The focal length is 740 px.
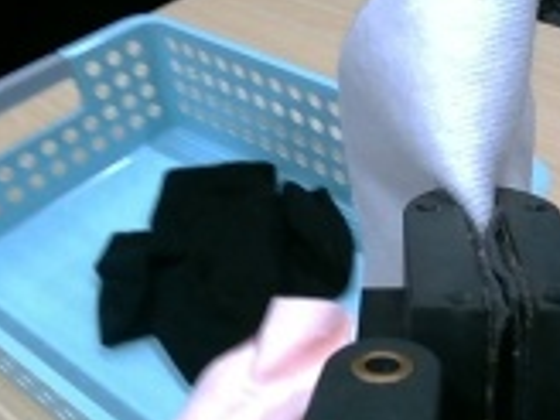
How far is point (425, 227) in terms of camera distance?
0.094 metres

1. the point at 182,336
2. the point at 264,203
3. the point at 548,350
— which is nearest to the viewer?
the point at 548,350

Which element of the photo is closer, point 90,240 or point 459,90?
point 459,90

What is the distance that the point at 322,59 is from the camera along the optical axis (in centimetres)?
59.1

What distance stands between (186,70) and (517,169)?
0.389 metres

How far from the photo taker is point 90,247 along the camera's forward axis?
45.2 centimetres

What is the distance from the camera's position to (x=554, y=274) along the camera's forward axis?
0.261ft

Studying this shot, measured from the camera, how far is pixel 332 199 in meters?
0.449

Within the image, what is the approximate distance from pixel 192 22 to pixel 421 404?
0.628 metres

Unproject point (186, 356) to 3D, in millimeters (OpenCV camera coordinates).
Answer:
(-43, 70, 369)

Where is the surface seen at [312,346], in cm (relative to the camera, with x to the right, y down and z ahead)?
(1.6, 6.3, 34.8)

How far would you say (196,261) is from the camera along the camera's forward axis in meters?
0.397

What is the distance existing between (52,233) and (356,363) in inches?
16.47

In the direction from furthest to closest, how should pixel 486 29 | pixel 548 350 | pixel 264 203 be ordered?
pixel 264 203
pixel 486 29
pixel 548 350

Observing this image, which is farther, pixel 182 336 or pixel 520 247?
pixel 182 336

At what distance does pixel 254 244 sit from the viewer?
402mm

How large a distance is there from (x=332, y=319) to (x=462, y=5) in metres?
0.263

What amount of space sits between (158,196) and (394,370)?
390 millimetres

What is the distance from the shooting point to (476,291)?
0.259 ft

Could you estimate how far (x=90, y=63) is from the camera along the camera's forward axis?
1.559 ft

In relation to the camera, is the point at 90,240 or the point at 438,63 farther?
the point at 90,240

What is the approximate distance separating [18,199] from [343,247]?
0.201 metres

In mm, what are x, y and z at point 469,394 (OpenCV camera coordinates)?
(20, 20, 78)
